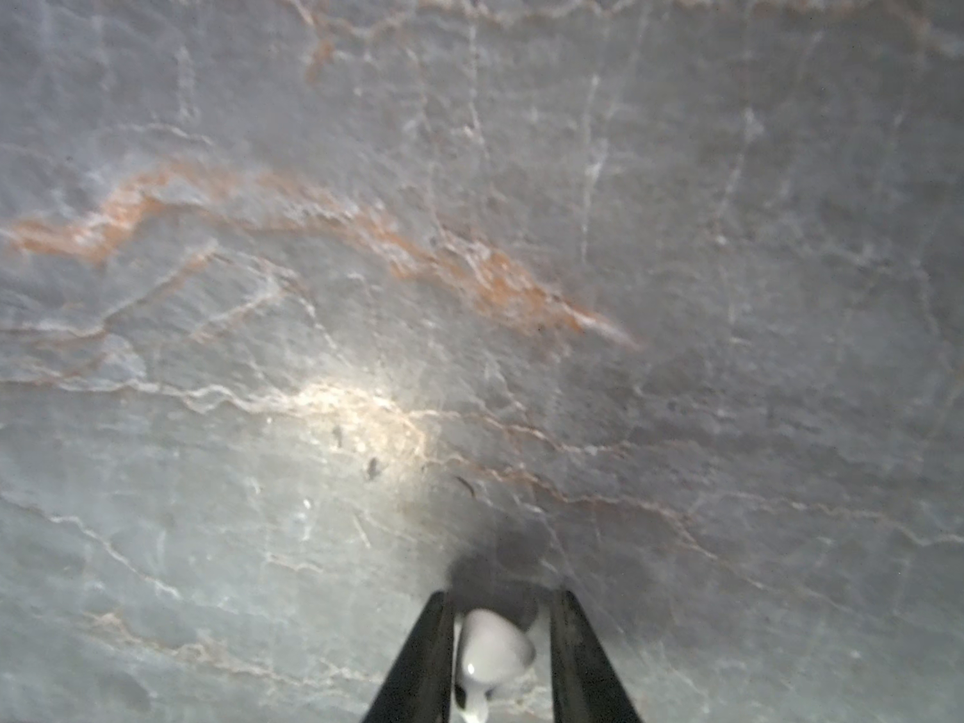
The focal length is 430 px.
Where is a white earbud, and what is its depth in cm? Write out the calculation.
Position in the image: (495, 652)
Edges: (456, 694), (511, 623)
Size in the image = √((511 − 456)² + (694 − 623)²) = 90 px
True size ≈ 1.9 cm
Distance from the camera = focal length × true size ÷ size in the image = 430 × 1.9 ÷ 90 = 9.1 cm
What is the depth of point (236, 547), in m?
0.10
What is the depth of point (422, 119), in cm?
7.2
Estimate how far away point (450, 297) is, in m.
0.08
